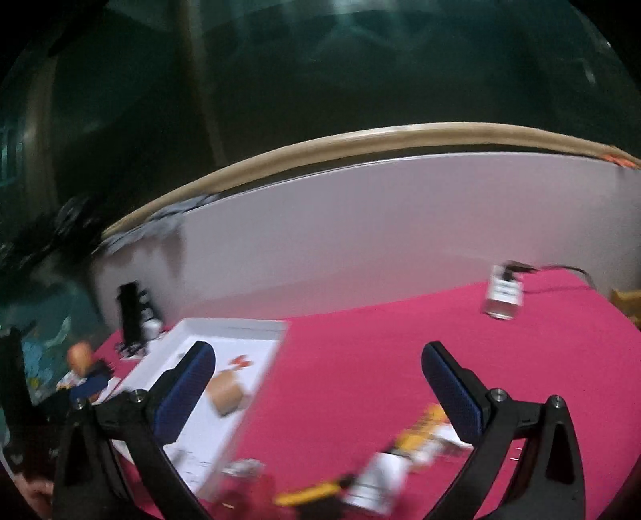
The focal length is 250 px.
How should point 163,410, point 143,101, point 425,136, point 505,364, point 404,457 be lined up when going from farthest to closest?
point 143,101, point 425,136, point 505,364, point 404,457, point 163,410

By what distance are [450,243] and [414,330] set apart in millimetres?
171

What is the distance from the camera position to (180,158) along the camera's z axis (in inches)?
20.94

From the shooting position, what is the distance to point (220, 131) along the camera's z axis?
1.695ft

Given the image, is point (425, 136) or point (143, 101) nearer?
point (425, 136)

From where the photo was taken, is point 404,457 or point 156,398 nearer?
point 156,398

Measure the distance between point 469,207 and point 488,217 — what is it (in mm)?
48

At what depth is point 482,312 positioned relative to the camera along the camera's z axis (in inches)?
13.30

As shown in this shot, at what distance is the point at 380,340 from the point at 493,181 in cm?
34.6

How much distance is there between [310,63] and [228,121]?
0.254 m

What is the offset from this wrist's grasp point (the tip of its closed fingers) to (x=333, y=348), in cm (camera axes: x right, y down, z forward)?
(2.3, 8.5, 24.1)

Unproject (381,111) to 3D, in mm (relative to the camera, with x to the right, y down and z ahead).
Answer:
(155, -384, 491)

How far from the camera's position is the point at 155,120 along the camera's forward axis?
0.481 m

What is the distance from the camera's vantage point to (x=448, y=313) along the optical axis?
0.365 meters

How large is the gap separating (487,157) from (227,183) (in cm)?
47.5

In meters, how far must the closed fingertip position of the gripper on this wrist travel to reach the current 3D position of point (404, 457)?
0.162

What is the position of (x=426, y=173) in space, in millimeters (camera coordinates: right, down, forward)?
(176, -157, 352)

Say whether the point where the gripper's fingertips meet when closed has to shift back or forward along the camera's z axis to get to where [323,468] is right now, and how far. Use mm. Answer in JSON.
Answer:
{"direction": "forward", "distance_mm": 68}

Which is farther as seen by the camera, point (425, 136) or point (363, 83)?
point (363, 83)

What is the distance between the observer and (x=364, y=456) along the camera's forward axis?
200mm

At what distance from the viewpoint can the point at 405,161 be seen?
0.350 meters

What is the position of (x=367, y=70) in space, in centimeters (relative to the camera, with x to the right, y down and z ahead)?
(12.2, -49.5, 45.3)

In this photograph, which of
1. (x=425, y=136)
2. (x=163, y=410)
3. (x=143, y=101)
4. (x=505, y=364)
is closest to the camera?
(x=163, y=410)

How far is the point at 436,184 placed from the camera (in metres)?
0.357

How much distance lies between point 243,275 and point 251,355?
0.150 m

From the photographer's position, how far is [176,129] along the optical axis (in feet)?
1.609

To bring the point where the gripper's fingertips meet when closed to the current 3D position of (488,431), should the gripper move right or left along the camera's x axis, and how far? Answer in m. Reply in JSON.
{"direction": "right", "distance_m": 0.049}
